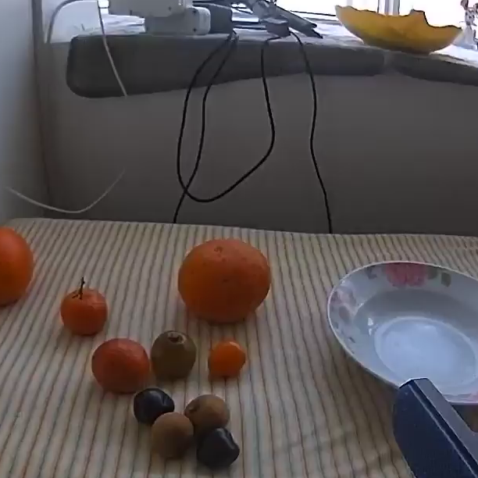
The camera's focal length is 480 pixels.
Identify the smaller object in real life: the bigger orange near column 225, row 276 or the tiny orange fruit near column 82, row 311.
the tiny orange fruit

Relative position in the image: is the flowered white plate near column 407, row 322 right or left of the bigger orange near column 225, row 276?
right

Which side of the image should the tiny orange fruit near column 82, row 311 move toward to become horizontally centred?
right

